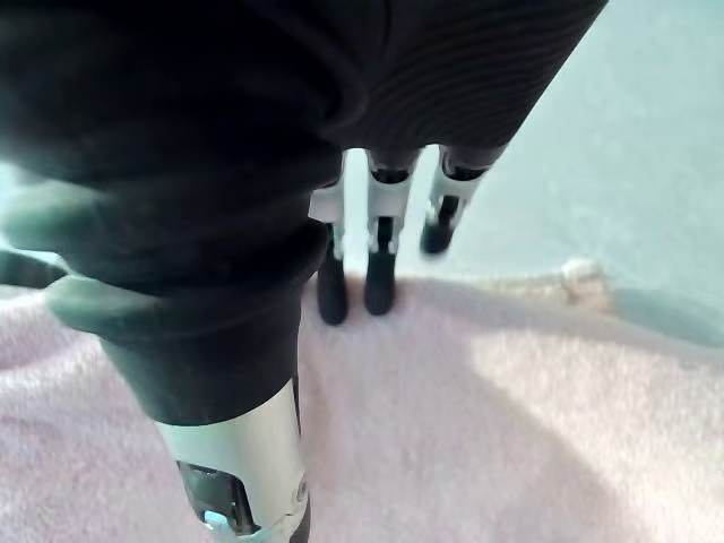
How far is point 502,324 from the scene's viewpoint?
0.642 feet

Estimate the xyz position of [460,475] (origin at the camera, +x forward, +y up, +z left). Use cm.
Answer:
(17.9, -10.0, -5.6)

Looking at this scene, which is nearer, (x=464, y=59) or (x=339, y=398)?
(x=464, y=59)

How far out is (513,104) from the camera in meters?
0.07

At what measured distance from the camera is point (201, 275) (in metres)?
0.06

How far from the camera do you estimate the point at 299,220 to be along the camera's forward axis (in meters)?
0.06

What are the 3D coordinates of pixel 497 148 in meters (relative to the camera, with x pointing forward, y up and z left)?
(0.094, 0.037, -0.039)

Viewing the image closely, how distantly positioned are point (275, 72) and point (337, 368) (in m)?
0.17

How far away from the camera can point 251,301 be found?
0.201 ft

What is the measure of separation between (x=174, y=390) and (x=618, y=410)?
0.21 metres

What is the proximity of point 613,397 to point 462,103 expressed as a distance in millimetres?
185

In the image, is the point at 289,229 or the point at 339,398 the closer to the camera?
the point at 289,229

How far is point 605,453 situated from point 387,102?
0.663 feet

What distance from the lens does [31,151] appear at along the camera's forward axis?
0.04 m

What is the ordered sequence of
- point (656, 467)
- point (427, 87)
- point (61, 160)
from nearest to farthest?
point (61, 160) < point (427, 87) < point (656, 467)

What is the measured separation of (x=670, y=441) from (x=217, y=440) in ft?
0.71

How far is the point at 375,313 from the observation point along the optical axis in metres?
0.20

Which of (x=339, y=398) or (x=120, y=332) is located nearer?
(x=120, y=332)

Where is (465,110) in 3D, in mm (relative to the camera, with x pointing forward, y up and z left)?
(73, 37, -24)

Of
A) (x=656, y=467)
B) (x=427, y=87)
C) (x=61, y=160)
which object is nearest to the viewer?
(x=61, y=160)

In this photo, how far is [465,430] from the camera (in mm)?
184

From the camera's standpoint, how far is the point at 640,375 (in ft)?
0.59
